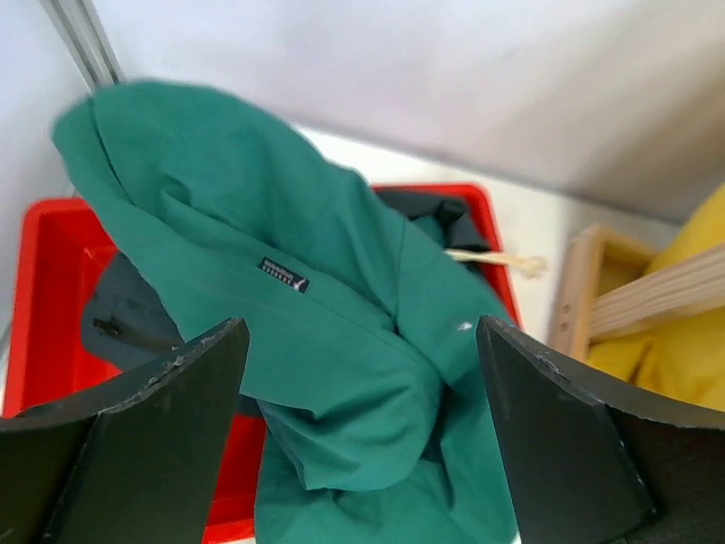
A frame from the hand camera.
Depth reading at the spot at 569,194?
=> approximately 584 millimetres
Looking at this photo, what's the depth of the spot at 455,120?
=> approximately 497 millimetres
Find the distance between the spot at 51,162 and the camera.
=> approximately 468 millimetres
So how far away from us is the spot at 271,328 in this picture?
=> approximately 324 millimetres
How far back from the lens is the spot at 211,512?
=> approximately 366 millimetres
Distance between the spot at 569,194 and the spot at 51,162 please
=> approximately 615 millimetres
